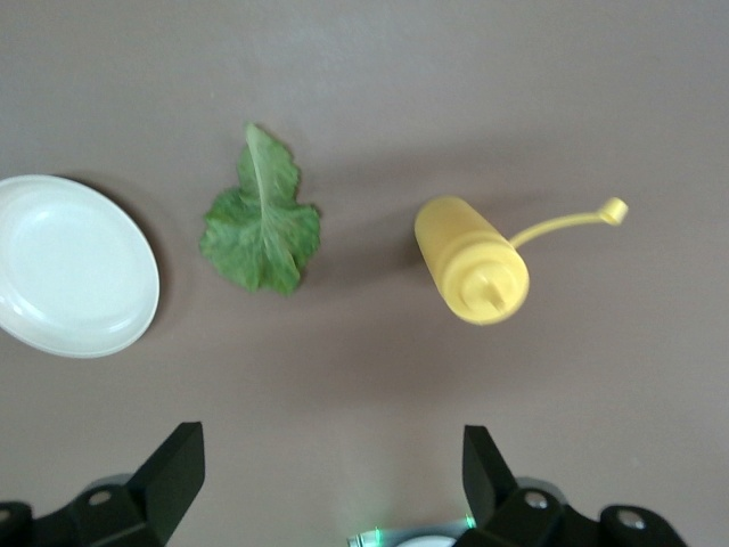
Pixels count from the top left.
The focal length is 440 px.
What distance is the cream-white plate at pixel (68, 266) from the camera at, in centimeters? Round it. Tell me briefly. 47 cm.
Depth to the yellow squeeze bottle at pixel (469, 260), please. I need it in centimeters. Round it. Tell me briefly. The yellow squeeze bottle at pixel (469, 260) sits about 31 cm away.
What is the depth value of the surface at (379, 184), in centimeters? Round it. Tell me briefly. That's 45 cm.
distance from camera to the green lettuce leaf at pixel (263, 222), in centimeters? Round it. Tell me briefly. I'd estimate 44 cm.
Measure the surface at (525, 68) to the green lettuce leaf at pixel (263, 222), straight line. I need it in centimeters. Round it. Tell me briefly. It's about 29 cm.
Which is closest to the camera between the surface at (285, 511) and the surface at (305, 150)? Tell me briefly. It looks like the surface at (305, 150) is nearer.
